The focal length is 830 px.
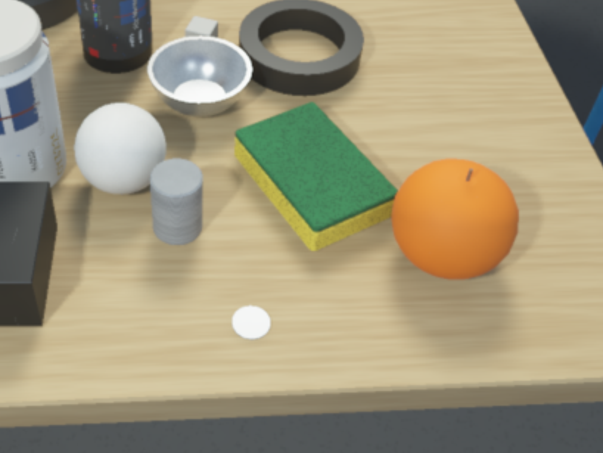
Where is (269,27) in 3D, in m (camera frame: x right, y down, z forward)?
(-0.029, -0.180, 0.742)

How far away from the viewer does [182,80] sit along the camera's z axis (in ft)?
2.269

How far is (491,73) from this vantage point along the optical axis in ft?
2.433

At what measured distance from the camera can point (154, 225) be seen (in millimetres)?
581

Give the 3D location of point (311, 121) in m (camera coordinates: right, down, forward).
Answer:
(0.008, -0.081, 0.641)

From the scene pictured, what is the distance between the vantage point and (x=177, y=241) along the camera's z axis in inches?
22.83

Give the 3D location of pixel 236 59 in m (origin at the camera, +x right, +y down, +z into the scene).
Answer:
(-0.054, -0.139, 0.683)

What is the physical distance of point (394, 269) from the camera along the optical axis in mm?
591

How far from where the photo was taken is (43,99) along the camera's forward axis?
54.4cm

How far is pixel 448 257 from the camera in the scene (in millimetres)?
544

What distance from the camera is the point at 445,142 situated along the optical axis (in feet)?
2.228

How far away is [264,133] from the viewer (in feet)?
2.059
